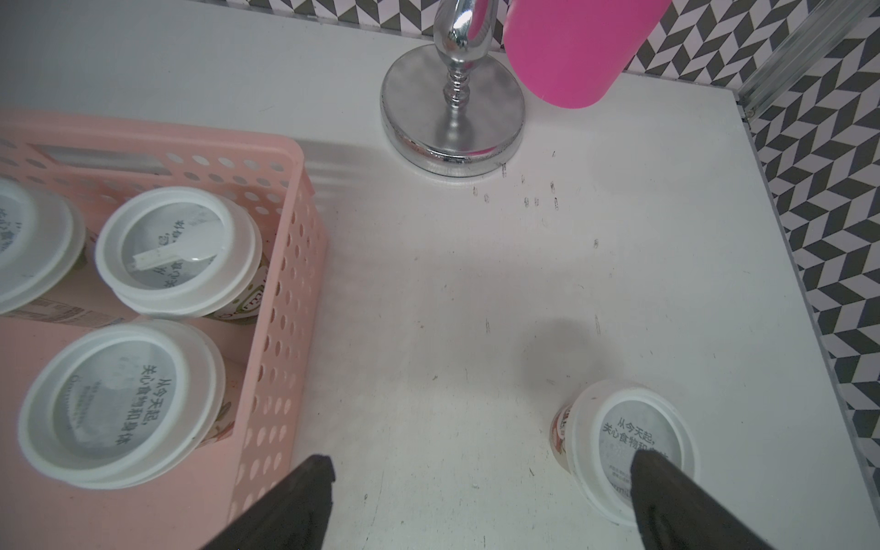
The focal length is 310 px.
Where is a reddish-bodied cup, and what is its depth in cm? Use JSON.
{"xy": [619, 429], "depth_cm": 18.1}
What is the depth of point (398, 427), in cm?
22.5
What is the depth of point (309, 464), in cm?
8.3
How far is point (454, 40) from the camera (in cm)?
24.9
